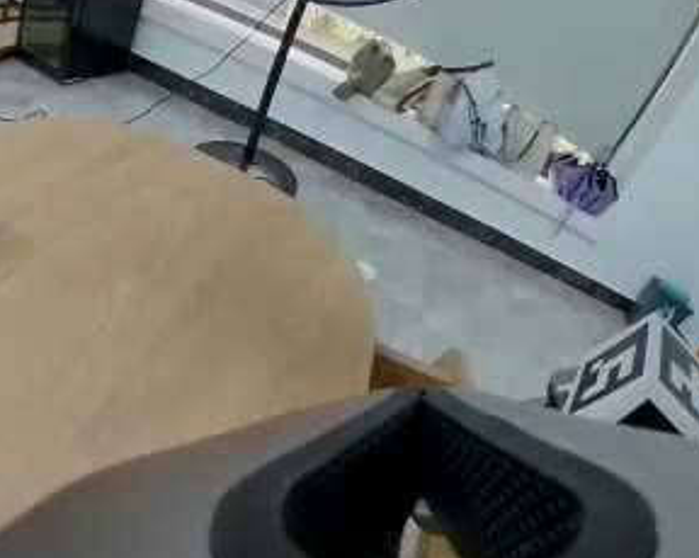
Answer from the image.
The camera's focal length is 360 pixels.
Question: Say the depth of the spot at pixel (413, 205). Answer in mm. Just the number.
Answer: 1722

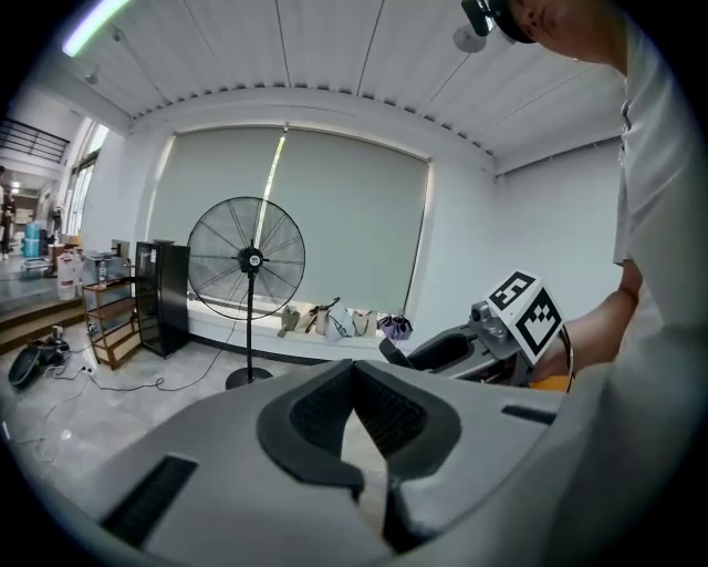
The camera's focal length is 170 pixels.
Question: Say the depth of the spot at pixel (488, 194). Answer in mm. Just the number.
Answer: 1743

